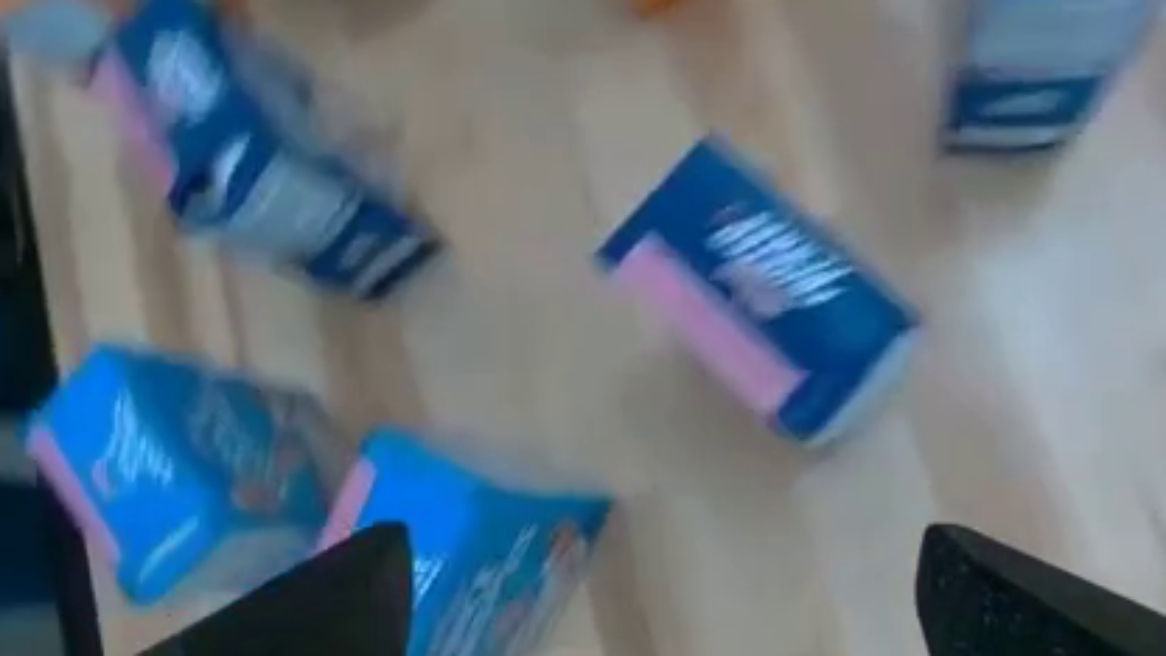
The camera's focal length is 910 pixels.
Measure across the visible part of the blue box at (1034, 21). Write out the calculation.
Real span ≈ 4.4 cm
Endpoints: (972, 12), (1144, 37)
Span in the image = √((1144 − 972)² + (37 − 12)²) = 174 px
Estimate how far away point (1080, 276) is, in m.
0.302
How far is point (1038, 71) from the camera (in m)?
0.252
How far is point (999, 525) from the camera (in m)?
0.299
